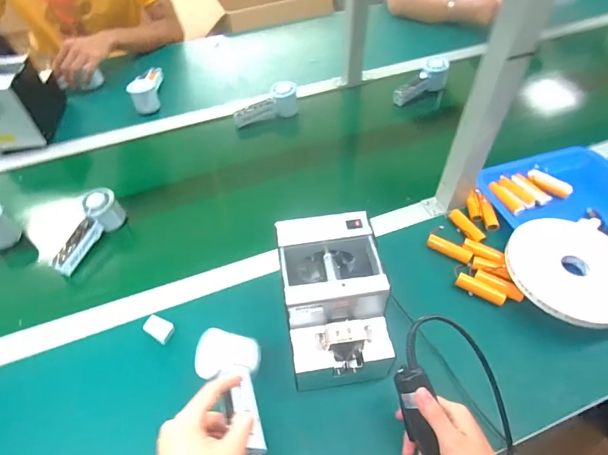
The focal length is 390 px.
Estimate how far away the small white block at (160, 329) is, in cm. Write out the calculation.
Edge pixels: (146, 320), (171, 337)
True size: about 4.4 cm
Apparent size = sqrt((171 - 146)^2 + (337 - 320)^2) = 30 px
Depth = focal length * true size / apparent size = 390 * 4.4 / 30 = 57.2 cm
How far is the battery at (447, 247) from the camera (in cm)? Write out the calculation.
Edge pixels: (427, 239), (471, 259)
True size: about 8.1 cm
Apparent size = sqrt((471 - 427)^2 + (259 - 239)^2) = 48 px
Depth = focal length * true size / apparent size = 390 * 8.1 / 48 = 65.8 cm
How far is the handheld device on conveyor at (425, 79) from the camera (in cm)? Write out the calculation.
Edge pixels: (397, 106), (448, 60)
True size: about 16.6 cm
Apparent size = sqrt((448 - 397)^2 + (106 - 60)^2) = 69 px
Depth = focal length * true size / apparent size = 390 * 16.6 / 69 = 93.8 cm
